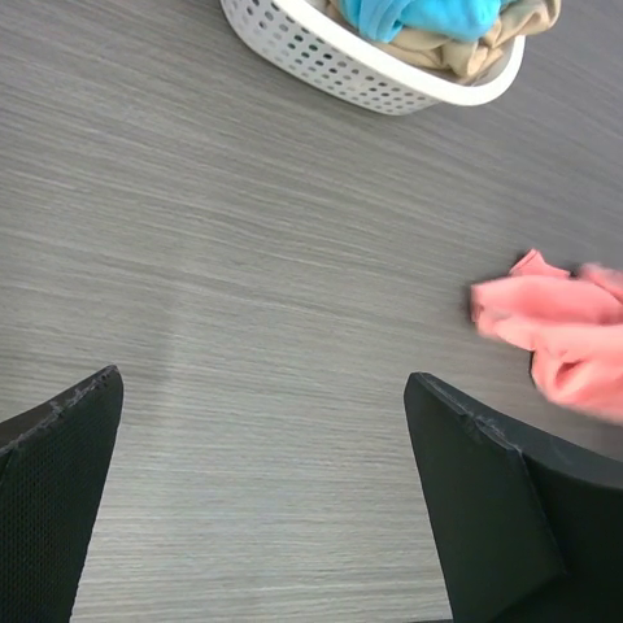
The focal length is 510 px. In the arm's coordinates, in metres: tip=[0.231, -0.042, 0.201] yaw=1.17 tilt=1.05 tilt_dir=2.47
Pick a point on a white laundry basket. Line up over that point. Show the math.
White laundry basket: at (291, 33)
Where the gripper would land: (142, 374)
Error right in the image ≈ 0.075 m
Error up in the image ≈ 0.214 m
Image right, in the arm's axes = (cos(yaw), sin(yaw)) = (cos(1.17), sin(1.17)) = (0.390, 0.921)
Image up, in the arm's axes = (-sin(yaw), cos(yaw)) = (-0.921, 0.390)
Move = error right × image right + error up × image up = 0.075 × (0.390, 0.921) + 0.214 × (-0.921, 0.390) = (-0.168, 0.153) m
Goal = tip + move = (0.231, -0.042) + (-0.168, 0.153) = (0.063, 0.111) m
Length of the move = √((-0.168)² + 0.153²) = 0.227 m
Lined up before the move (within 0.02 m)? 0.227 ≥ 0.02, so no
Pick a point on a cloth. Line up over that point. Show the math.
Cloth: at (608, 334)
Where the gripper would land: (142, 374)
Error right in the image ≈ 0.388 m
Error up in the image ≈ 0.033 m
Image right, in the arm's axes = (cos(yaw), sin(yaw)) = (cos(1.17), sin(1.17)) = (0.390, 0.921)
Image up, in the arm's axes = (-sin(yaw), cos(yaw)) = (-0.921, 0.390)
Move = error right × image right + error up × image up = 0.388 × (0.390, 0.921) + 0.033 × (-0.921, 0.390) = (0.121, 0.370) m
Goal = tip + move = (0.231, -0.042) + (0.121, 0.370) = (0.352, 0.328) m
Length of the move = √(0.121² + 0.370²) = 0.389 m
Lined up before the move (within 0.02 m)? 0.389 ≥ 0.02, so no
